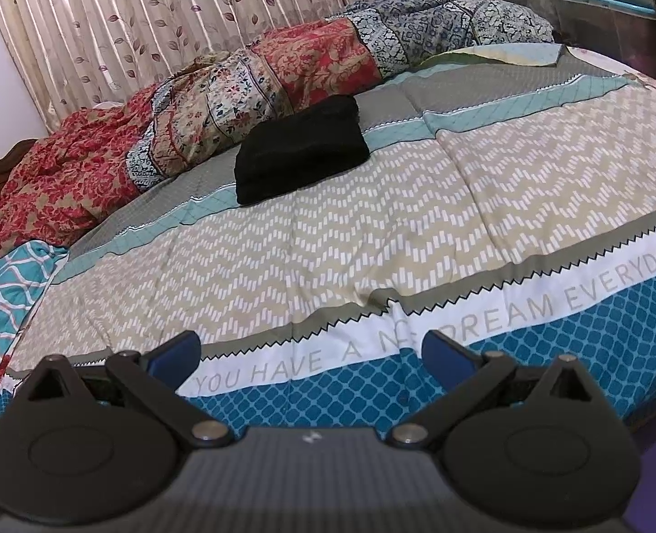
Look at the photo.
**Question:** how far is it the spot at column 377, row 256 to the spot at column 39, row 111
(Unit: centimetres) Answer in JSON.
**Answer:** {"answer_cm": 175}

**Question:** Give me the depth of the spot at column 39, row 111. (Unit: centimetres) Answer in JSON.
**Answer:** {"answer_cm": 105}

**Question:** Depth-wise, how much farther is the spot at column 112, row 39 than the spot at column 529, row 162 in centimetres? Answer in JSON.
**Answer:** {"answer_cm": 66}

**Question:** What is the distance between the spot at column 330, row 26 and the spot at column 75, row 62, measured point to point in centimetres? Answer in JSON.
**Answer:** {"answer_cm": 123}

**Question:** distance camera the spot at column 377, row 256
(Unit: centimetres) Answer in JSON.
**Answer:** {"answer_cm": 32}

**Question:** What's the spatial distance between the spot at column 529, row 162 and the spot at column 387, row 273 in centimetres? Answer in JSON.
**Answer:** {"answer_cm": 22}

